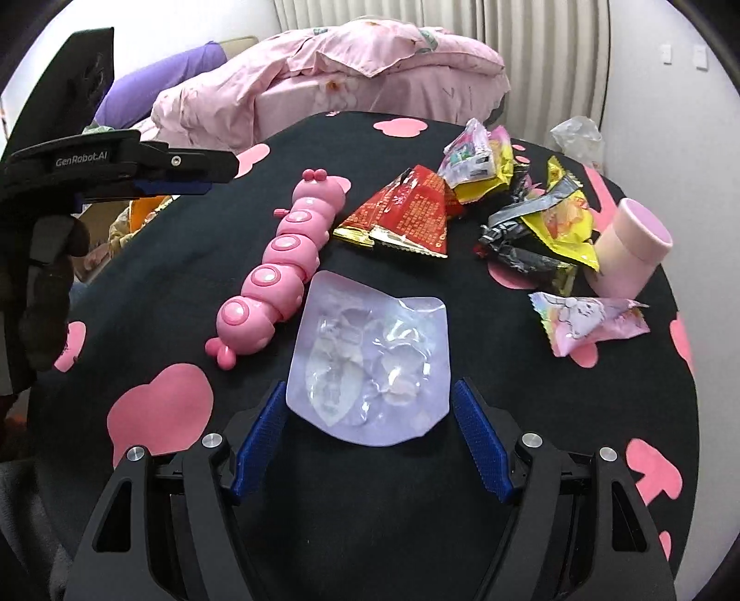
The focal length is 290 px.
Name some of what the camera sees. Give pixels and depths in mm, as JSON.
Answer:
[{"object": "pink caterpillar", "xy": [278, 272], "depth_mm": 138}, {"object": "wrappers", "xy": [403, 212], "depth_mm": 171}, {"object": "table", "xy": [194, 259], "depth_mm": 186}, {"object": "blister pack", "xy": [370, 370], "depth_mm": 128}]

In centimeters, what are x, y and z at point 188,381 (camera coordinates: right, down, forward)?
(-9.7, 3.8, 12.7)

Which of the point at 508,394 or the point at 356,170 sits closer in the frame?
the point at 508,394

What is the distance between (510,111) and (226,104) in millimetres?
1935

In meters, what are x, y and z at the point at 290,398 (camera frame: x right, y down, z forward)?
(-0.035, 0.038, 0.118)

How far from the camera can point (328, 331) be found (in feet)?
0.45

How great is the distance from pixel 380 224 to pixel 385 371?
92 mm

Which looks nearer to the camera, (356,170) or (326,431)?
(326,431)

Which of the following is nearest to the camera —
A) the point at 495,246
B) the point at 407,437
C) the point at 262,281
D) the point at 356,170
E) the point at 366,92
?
the point at 407,437

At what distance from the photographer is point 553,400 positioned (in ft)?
0.39

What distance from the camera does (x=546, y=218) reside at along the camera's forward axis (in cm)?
17.0

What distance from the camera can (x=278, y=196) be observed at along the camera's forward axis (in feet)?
0.76

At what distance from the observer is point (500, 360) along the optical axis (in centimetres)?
13.4

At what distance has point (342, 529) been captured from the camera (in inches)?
3.55

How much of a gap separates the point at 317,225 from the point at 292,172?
5.33 inches

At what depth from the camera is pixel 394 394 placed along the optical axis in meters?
0.12

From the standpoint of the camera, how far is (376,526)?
9.1cm

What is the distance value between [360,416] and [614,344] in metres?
0.17
